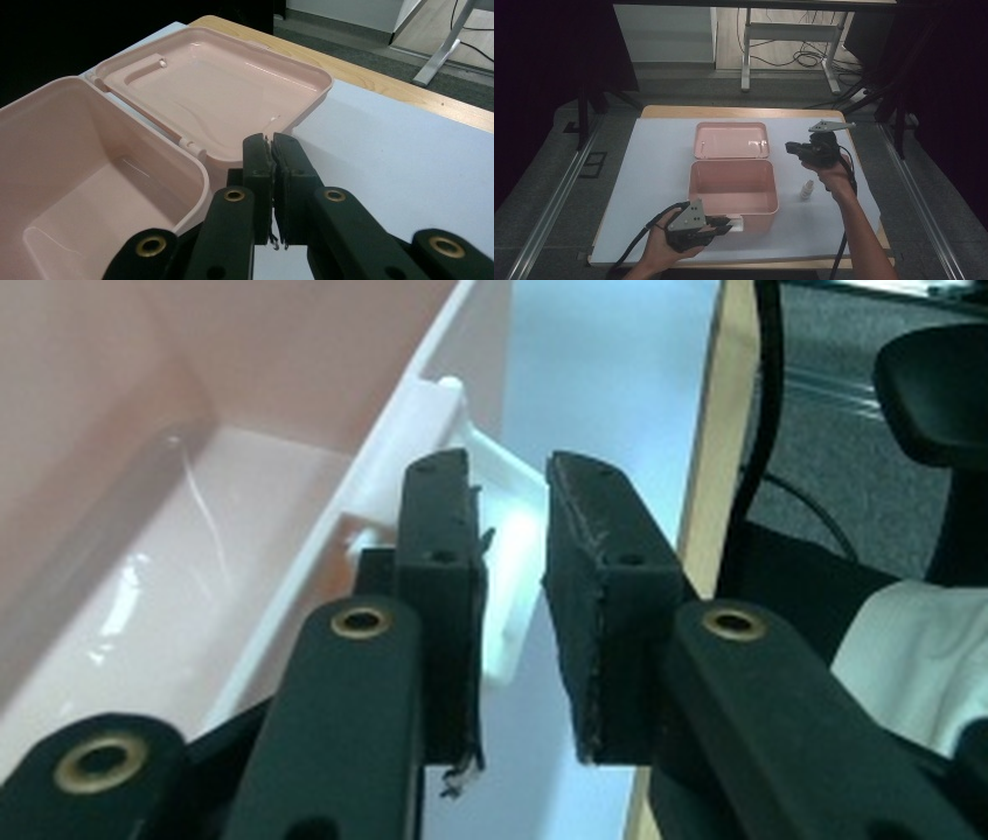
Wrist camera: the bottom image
<question>Which of point [497, 774] and point [908, 429] is at the greater distance from the camera? Format: JSON</question>
<answer>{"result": "point [908, 429]"}</answer>
<question>How far back from the lens is point [85, 586] in mm? Format: JSON</question>
<answer>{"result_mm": 247}</answer>
<question>camera to point [587, 774] longer than camera to point [875, 432]? Format: JSON</question>
<answer>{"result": false}</answer>
<question>whats closer to the camera point [872, 495] or point [504, 757]
Format: JSON</question>
<answer>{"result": "point [504, 757]"}</answer>
<question>How far is point [875, 432] from point [85, 586] in mm? Format: JSON</question>
<answer>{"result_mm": 1231}</answer>
